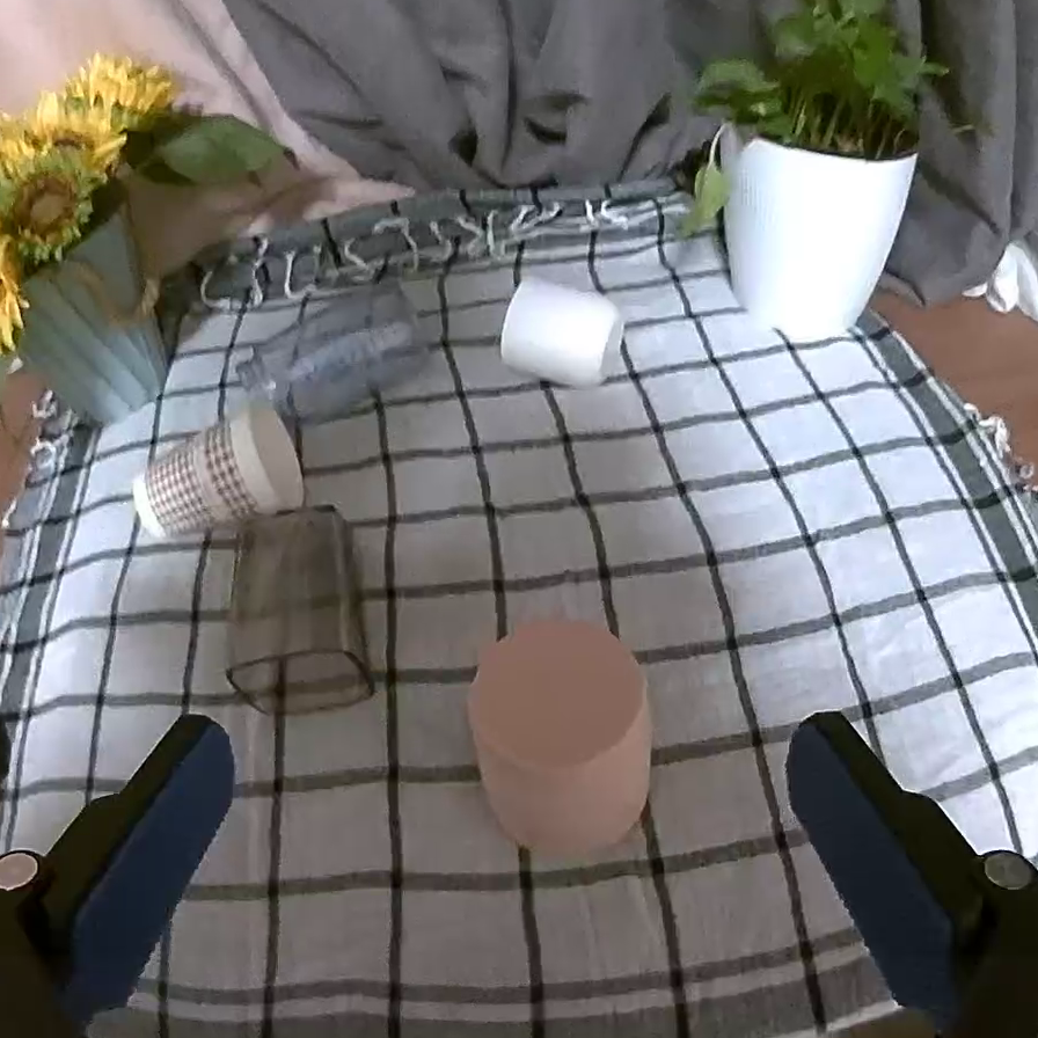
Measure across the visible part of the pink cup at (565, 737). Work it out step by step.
True span ≈ 5.9 cm
Endpoints: (475, 750), (651, 725)
Span in pixels = √((651 - 475)² + (750 - 725)²) = 178 px
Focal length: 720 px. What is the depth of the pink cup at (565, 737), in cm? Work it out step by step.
Depth = focal length × true span / span in pixels = 720 × 5.9 / 178 = 23.9 cm
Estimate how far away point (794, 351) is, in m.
0.48
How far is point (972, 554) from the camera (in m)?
0.36
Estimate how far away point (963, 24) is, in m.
0.34
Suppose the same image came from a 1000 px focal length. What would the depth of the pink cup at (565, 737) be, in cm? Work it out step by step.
Depth = focal length × true span / span in pixels = 1000 × 5.9 / 178 = 33.1 cm
